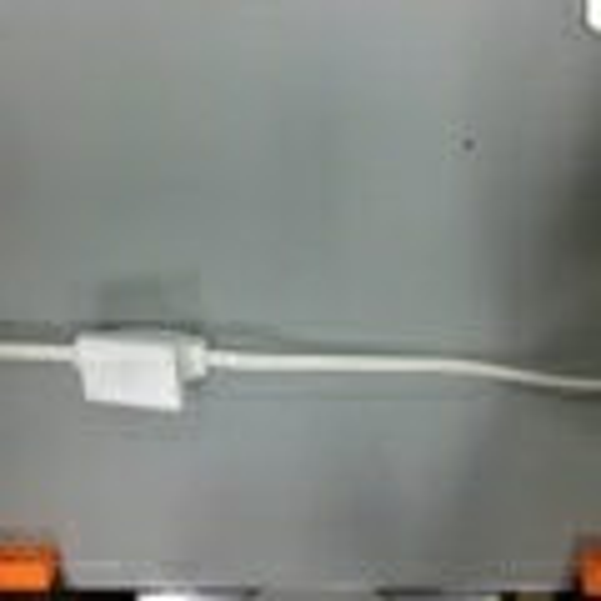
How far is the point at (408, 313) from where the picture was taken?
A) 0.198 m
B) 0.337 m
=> B
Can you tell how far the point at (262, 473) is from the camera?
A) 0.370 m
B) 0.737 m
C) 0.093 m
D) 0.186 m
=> A
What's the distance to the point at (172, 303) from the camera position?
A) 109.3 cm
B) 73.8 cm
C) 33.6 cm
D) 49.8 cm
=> C
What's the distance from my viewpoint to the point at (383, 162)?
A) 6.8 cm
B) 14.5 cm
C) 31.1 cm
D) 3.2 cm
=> C
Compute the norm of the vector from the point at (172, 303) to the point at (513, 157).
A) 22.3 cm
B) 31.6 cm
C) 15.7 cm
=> C
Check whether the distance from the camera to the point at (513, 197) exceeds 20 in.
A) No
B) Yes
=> A
